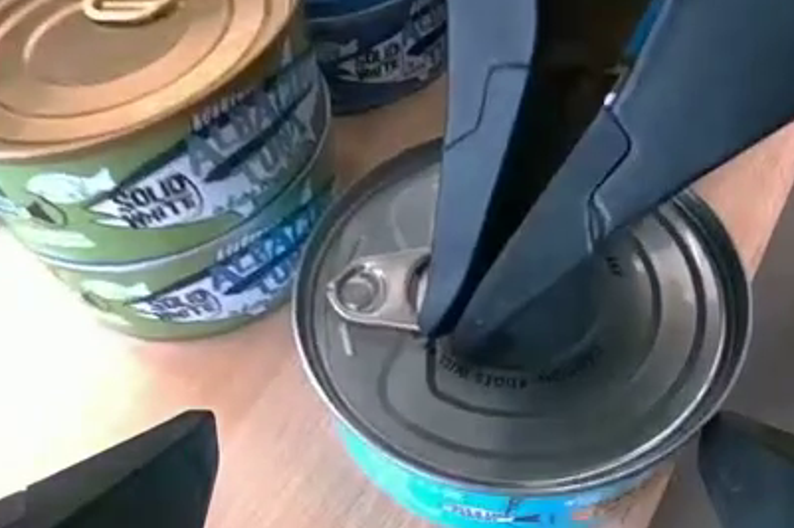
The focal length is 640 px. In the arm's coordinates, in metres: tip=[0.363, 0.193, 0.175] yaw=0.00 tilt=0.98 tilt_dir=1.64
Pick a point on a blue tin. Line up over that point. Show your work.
Blue tin: at (527, 390)
Going straight down, the gripper lands at: (463, 440)
Gap right in the picture: about 0.011 m
Gap up in the picture: about 0.008 m
Picture right, in the arm's axes = (cos(yaw), sin(yaw)) = (cos(0.00), sin(0.00)) = (1.000, 0.000)
Picture up, in the arm's axes = (-sin(yaw), cos(yaw)) = (0.000, 1.000)
Move = gap right * picture right + gap up * picture up = 0.011 * (1.000, 0.000) + 0.008 * (0.000, 1.000) = (0.011, 0.008) m
Goal = tip + move = (0.363, 0.193) + (0.011, 0.008) = (0.374, 0.201) m
Length of the move = sqrt(0.011^2 + 0.008^2) = 0.014 m
Lined up already (within 0.02 m)? 0.014 < 0.02, so yes
